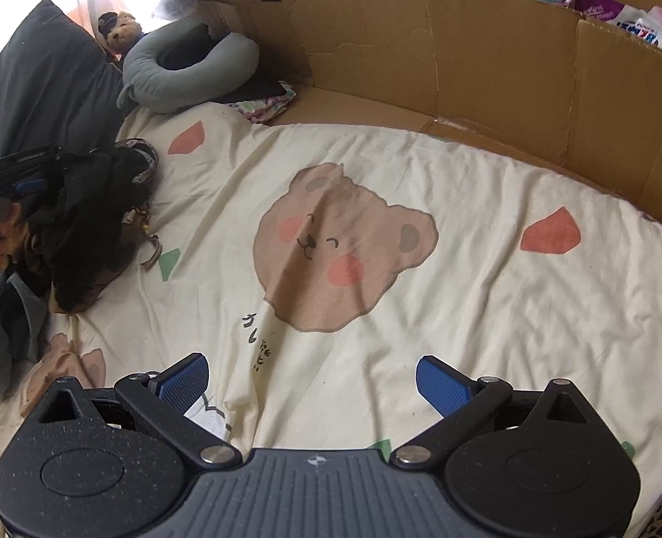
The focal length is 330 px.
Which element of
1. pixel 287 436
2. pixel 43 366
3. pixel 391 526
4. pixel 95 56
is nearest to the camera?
pixel 391 526

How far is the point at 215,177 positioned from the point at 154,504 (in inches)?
19.59

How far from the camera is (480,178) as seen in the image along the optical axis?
0.36 m

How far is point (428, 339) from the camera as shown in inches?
10.75

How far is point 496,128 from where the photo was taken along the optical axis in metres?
0.40

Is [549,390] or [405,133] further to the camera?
[405,133]

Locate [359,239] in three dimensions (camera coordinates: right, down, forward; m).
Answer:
(0.030, -0.031, 0.349)

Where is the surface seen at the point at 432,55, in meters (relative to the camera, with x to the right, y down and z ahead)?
(0.147, -0.306, 0.393)

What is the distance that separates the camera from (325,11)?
0.45 m

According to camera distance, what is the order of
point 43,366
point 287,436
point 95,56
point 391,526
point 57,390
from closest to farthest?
point 391,526
point 57,390
point 287,436
point 43,366
point 95,56

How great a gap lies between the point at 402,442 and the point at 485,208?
0.25 metres

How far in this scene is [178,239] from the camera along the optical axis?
432 millimetres

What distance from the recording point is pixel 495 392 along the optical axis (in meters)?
0.08

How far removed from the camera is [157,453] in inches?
1.99

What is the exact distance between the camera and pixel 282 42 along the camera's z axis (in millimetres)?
566

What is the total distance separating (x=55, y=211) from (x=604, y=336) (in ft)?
2.21

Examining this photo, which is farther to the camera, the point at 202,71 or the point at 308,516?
the point at 202,71

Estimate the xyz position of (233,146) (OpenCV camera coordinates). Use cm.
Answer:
(-15.8, -20.1, 50.5)

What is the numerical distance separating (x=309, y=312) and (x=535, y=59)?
1.277 ft

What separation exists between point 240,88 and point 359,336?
0.53 metres

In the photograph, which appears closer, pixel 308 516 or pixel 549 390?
pixel 308 516

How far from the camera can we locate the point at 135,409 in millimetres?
67

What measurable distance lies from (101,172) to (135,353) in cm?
26.6
